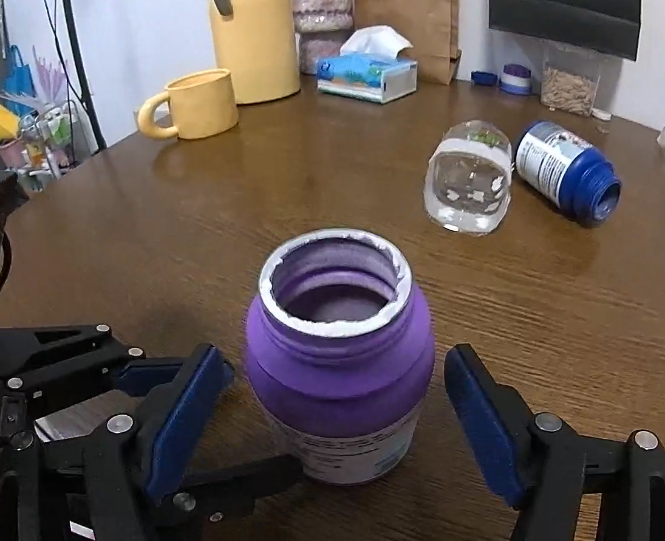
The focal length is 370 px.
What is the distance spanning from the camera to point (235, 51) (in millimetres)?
485

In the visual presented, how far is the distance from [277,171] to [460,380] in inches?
11.90

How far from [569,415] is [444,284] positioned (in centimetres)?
11.3

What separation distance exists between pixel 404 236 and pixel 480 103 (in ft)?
1.245

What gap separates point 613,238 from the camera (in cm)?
24.9

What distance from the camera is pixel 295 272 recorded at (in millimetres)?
112

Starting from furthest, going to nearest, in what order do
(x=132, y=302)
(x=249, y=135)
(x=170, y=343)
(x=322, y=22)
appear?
(x=322, y=22) → (x=249, y=135) → (x=132, y=302) → (x=170, y=343)

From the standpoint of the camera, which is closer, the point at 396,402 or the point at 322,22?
the point at 396,402

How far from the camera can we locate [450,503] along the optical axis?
132 millimetres

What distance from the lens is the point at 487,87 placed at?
590 millimetres

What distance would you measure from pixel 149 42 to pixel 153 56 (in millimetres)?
52

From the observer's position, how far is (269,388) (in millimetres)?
101

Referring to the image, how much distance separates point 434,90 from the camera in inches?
22.18

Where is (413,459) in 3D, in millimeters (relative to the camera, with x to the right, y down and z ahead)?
(36, 85, 150)

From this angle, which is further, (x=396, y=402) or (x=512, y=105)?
(x=512, y=105)

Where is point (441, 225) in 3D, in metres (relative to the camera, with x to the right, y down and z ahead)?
(0.083, -0.033, 0.275)

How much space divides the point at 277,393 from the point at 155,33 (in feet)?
4.085

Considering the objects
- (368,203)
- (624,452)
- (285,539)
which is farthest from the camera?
(368,203)

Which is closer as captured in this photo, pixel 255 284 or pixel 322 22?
pixel 255 284

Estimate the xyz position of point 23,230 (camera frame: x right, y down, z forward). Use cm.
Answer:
(-35.9, -3.9, 32.3)

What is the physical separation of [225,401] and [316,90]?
1.807 feet

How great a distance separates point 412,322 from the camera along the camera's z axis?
0.098 meters

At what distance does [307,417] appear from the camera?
0.099 metres
